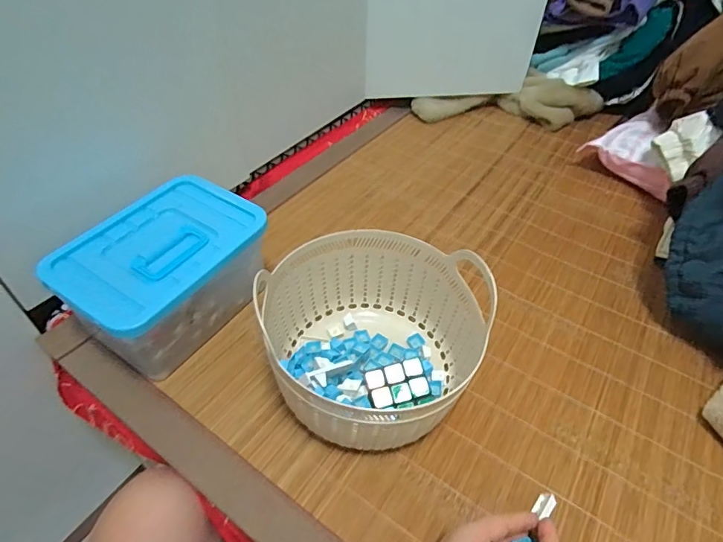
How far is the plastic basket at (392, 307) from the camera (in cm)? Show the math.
Opposite edges: (253, 308), (497, 308)
Real size ~ 27.2 cm
Size in pixels = 497 - 253 = 244 px
Focal length ~ 440 px
Distance = focal length * real size / size in pixels = 440 * 27.2 / 244 = 49.0 cm
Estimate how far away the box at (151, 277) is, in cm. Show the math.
Opposite edges: (94, 337), (243, 198)
Real size ~ 25.2 cm
Size in pixels = sqrt((243 - 94)**2 + (337 - 198)**2) = 204 px
Distance = focal length * real size / size in pixels = 440 * 25.2 / 204 = 54.4 cm
